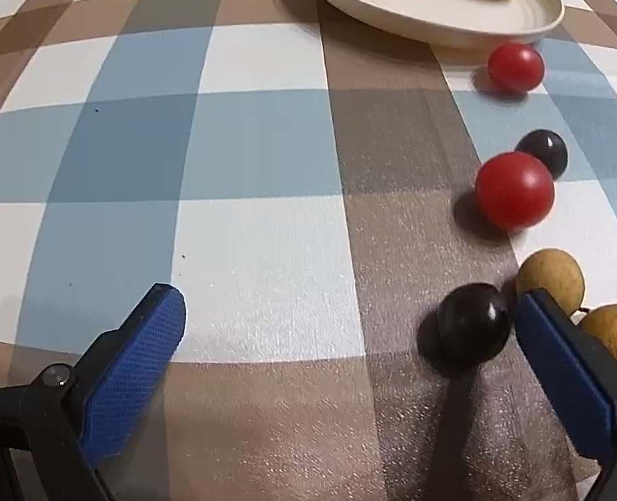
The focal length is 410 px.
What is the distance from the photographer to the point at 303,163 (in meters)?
0.191

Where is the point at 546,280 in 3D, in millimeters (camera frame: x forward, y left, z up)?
(137, -88, -15)

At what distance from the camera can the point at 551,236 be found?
0.564 ft

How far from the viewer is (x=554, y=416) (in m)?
0.133

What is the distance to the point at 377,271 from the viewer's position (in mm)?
165

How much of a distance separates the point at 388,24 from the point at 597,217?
166mm

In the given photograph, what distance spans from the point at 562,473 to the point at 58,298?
0.703 feet

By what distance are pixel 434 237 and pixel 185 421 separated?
0.125 m

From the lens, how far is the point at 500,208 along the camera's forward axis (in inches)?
6.23

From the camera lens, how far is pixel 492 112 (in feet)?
0.690

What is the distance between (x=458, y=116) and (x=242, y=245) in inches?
5.36

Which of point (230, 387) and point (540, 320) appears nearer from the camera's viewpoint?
point (540, 320)

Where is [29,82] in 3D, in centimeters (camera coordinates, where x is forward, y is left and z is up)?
(22.1, 19.9, 10.3)

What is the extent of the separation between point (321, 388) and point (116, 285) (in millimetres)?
92

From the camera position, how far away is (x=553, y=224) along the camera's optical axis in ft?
0.575

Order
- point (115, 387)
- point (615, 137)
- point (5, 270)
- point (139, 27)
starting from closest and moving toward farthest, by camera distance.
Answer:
point (115, 387) → point (5, 270) → point (615, 137) → point (139, 27)

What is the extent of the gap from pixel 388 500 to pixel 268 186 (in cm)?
13.9

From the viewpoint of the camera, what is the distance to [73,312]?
0.153 m

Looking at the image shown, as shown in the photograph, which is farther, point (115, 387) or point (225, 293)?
point (225, 293)

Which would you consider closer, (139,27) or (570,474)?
(570,474)

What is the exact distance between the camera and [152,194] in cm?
18.1

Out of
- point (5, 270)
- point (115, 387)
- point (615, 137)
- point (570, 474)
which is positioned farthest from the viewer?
point (615, 137)

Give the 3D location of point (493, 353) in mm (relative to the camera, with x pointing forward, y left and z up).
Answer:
(132, -63, -38)
